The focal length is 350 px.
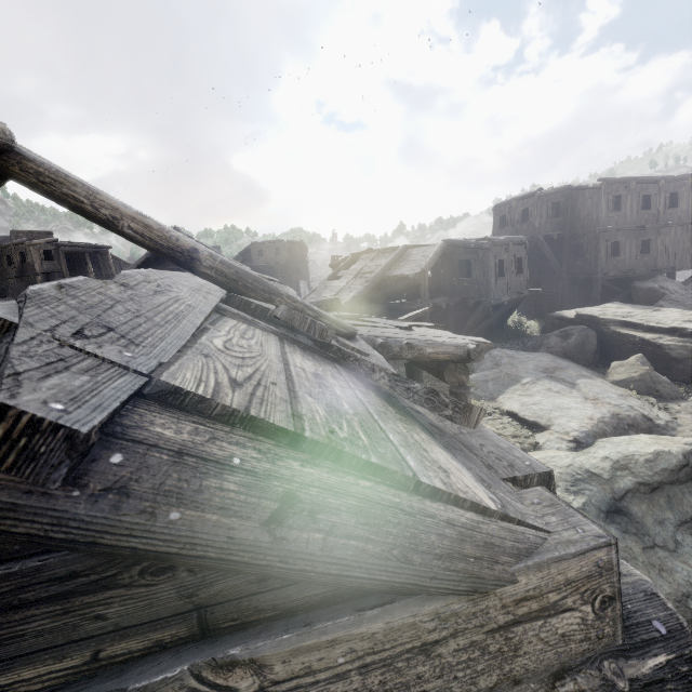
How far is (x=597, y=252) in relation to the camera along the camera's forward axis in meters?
21.4

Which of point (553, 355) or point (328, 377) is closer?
point (328, 377)

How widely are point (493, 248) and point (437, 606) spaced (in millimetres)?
18092

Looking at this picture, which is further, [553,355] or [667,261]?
[667,261]

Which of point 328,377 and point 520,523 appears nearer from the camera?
point 520,523

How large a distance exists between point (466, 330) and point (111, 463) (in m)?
18.8

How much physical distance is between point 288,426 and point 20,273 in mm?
42853

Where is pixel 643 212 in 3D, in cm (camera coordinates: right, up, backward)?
(1867, 837, -2169)

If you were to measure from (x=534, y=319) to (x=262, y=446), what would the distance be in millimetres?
26059

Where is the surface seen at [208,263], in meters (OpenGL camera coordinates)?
(-1.95, 1.17, -4.90)

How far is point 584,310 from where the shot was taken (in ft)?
51.6

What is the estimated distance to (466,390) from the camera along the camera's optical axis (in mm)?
6773

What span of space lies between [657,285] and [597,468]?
19.2m

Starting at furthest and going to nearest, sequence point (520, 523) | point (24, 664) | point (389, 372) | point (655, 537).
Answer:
point (655, 537)
point (389, 372)
point (520, 523)
point (24, 664)

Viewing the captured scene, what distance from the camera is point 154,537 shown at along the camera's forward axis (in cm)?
80

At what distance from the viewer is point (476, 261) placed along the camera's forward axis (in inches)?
678

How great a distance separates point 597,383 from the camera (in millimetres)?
11258

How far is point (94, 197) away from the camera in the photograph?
14.6 feet

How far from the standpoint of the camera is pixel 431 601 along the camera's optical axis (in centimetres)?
112

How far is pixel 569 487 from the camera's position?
6.75m

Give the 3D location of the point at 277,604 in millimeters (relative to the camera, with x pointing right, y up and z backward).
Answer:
(-206, -778, -1040)

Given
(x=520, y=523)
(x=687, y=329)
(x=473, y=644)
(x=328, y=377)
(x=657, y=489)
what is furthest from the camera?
(x=687, y=329)

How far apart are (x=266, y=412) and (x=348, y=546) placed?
1.49 ft
